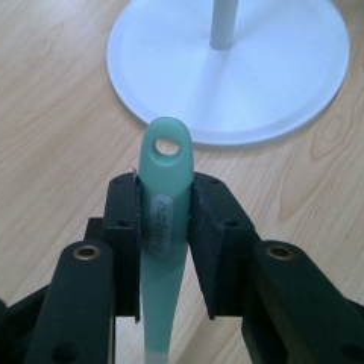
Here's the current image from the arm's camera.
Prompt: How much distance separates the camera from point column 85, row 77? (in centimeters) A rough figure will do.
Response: 30 cm

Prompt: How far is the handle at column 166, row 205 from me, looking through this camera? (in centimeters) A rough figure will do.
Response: 10 cm

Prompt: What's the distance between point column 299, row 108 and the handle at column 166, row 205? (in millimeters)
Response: 207 mm

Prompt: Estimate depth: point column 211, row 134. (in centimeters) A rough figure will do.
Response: 26 cm

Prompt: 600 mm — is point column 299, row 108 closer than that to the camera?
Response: Yes

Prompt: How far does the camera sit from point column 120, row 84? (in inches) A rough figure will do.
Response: 11 in

